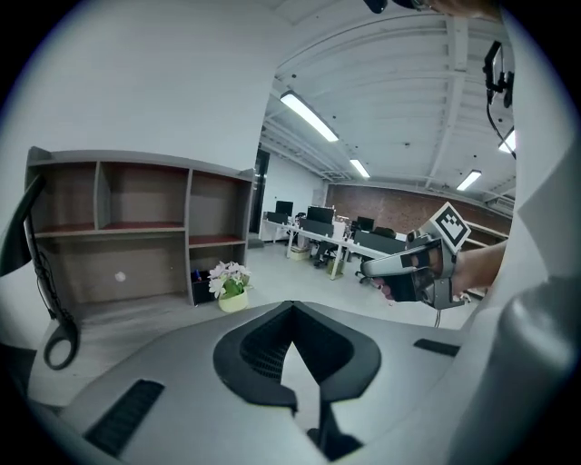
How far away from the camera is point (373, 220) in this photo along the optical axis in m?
4.015

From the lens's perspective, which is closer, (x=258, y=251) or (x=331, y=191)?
(x=258, y=251)

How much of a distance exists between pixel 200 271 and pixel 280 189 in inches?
151.52

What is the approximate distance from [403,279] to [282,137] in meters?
3.808

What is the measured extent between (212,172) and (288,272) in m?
2.345

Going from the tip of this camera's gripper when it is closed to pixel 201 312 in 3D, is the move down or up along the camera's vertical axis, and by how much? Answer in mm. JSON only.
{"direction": "down", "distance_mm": 271}

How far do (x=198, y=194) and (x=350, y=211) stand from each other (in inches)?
200.60

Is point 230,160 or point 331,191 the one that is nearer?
point 230,160

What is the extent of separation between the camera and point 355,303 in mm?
1785

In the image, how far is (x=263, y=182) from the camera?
12.158 ft

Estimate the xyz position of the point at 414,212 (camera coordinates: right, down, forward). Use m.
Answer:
(3.860, -0.678, 3.374)

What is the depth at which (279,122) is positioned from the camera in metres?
2.341

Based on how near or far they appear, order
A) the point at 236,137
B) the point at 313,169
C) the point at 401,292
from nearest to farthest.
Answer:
the point at 401,292 < the point at 236,137 < the point at 313,169

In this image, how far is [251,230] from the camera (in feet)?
13.035

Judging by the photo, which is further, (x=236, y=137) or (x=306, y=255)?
(x=306, y=255)

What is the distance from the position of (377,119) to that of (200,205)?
275.8 centimetres

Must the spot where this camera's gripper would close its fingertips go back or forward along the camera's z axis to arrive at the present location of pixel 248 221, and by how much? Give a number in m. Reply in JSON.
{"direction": "forward", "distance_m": 0.490}

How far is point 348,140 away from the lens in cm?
254.0

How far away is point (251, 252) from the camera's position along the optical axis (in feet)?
10.853

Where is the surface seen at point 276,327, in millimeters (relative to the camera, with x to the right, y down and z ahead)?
(-9, 63, 82)

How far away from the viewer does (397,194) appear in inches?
146.34

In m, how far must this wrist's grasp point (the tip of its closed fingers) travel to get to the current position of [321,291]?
2.182

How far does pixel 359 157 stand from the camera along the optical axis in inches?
124.60

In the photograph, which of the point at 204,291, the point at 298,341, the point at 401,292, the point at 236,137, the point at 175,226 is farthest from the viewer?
the point at 236,137

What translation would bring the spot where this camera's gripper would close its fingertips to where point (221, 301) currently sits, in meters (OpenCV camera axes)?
(-0.289, 0.229, 0.389)

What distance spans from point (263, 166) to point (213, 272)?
3764 millimetres

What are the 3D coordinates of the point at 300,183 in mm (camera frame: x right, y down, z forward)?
(346, -1766, 4577)
